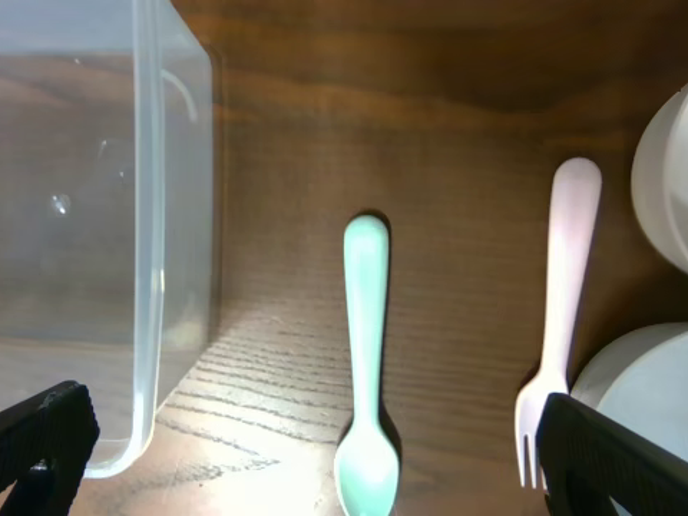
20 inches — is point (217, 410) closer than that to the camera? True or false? true
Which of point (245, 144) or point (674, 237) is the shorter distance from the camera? point (674, 237)
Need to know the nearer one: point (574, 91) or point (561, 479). point (561, 479)
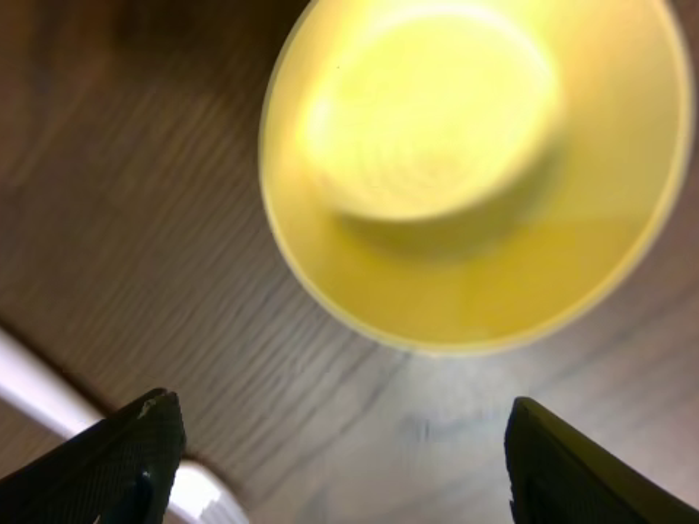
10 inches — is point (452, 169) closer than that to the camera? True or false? true
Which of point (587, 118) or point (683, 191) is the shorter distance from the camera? point (587, 118)
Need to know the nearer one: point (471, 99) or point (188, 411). point (471, 99)
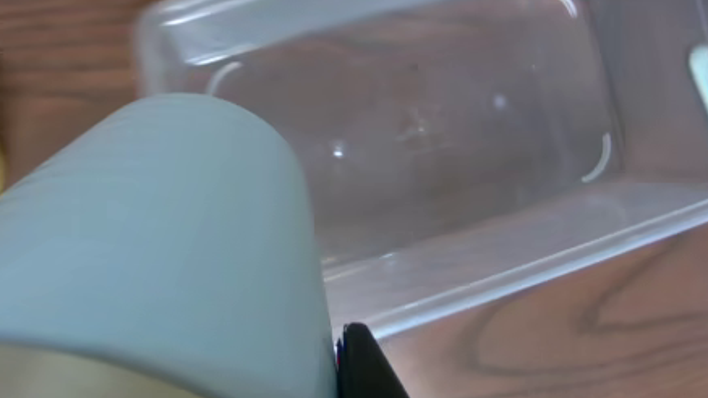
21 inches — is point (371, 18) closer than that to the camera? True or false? true
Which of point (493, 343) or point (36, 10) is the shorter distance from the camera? point (36, 10)
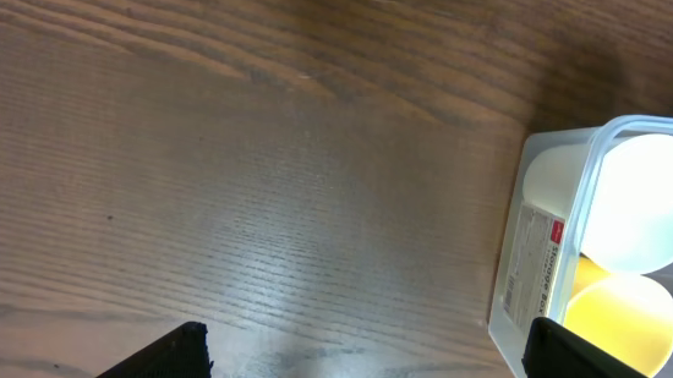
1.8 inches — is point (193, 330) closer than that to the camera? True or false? false
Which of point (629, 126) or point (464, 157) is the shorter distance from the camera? point (629, 126)
